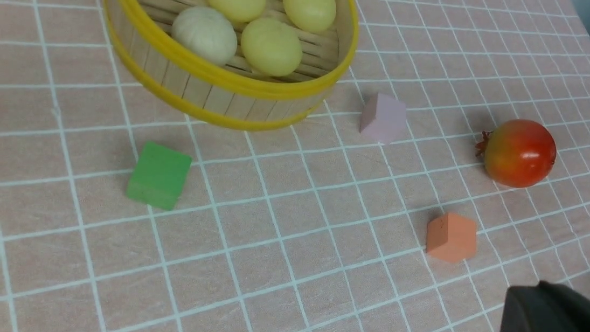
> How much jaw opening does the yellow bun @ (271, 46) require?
5.4 centimeters.
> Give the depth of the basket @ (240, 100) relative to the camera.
40.1 centimeters.
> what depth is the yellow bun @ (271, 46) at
41.0 centimeters.
